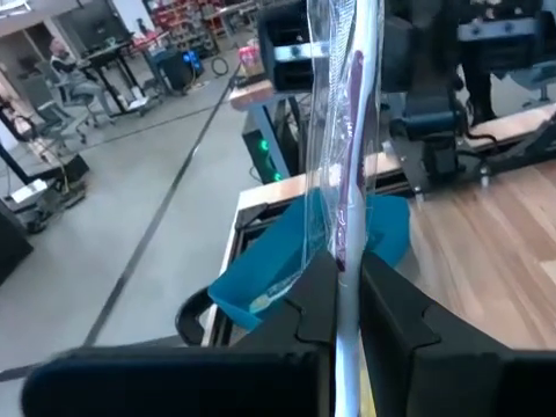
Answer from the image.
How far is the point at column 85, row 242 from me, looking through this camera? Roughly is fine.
3.0 m.

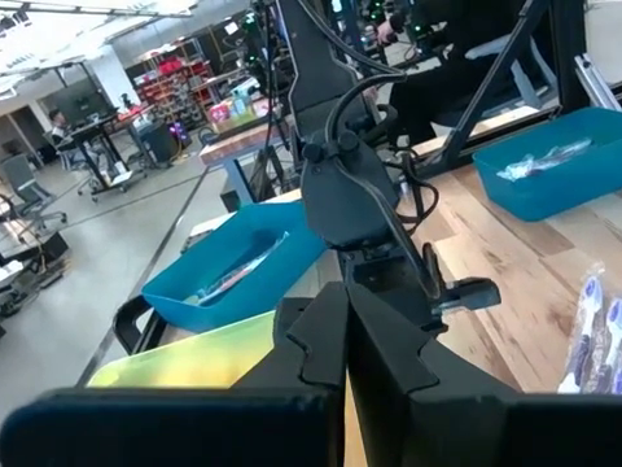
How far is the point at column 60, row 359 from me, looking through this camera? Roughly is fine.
2.5 m.

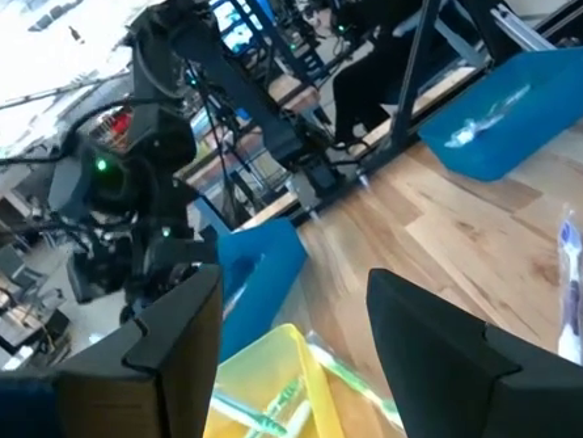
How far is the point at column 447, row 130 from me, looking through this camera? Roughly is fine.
0.6 m.

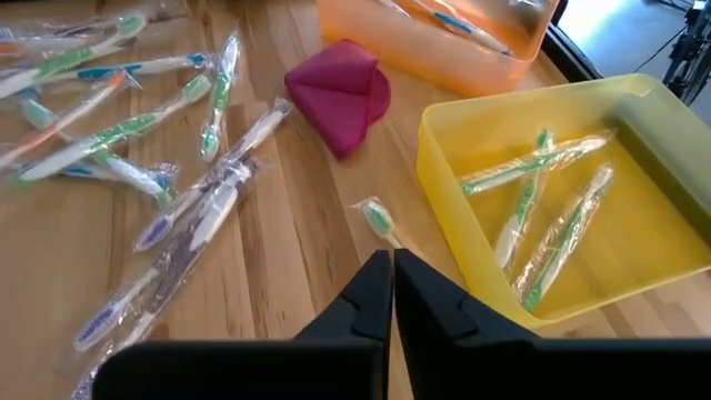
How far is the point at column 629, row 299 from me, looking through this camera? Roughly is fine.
0.3 m.

